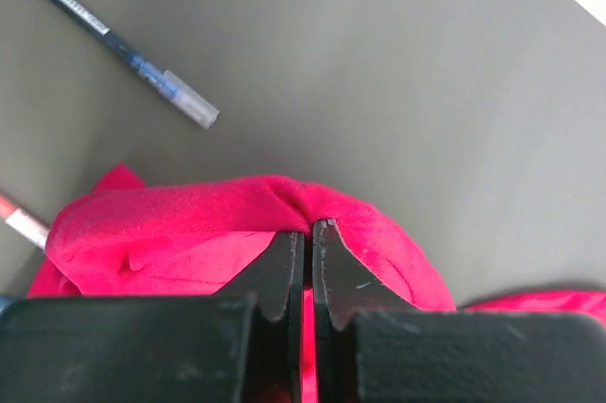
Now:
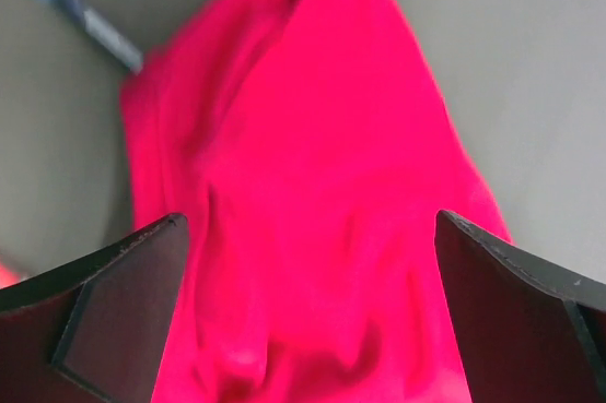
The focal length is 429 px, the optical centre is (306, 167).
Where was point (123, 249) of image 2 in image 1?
on the gripper
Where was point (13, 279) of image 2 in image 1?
[10, 208]
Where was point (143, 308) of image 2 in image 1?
on the gripper
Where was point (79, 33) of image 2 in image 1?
[59, 11]
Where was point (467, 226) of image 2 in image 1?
on the gripper
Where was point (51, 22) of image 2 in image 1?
[37, 3]
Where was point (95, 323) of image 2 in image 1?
on the gripper
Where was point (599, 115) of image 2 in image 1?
[525, 81]
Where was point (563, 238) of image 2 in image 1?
[499, 192]
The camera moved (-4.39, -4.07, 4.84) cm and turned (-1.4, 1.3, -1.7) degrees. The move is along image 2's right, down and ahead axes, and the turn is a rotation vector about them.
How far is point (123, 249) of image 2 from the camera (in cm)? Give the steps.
In image 1: it moves with the camera, so can't triangulate
Depth ≈ 10.6 cm
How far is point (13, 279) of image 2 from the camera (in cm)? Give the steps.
In image 1: (10, 208)
Lens distortion: small
Corrected for the turn = (10, 208) rotated by (1.4, -1.3, 1.7) degrees = (-5, 189)
Shift in y = 189 - 279 = -90 px
Pixels from centre = 189 - 167 = 22 px
Depth = (focal length · move down - pixels from centre · move ahead) / shift = (429 · (-4.07) - 22 · 4.84) / (-90) = (-1746.03 - 106.48) / (-90) = -1852.51 / (-90) = 20.6 cm
